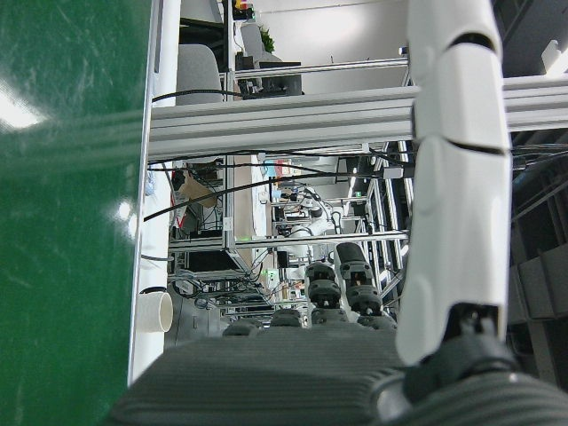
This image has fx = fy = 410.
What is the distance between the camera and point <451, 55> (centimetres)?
About 7.7 cm.
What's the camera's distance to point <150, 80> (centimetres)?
About 37.5 cm.
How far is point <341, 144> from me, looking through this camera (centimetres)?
About 51.2 cm.
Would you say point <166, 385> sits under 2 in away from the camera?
No.
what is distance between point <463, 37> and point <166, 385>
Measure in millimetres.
About 89 mm.
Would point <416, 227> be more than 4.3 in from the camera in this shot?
No.
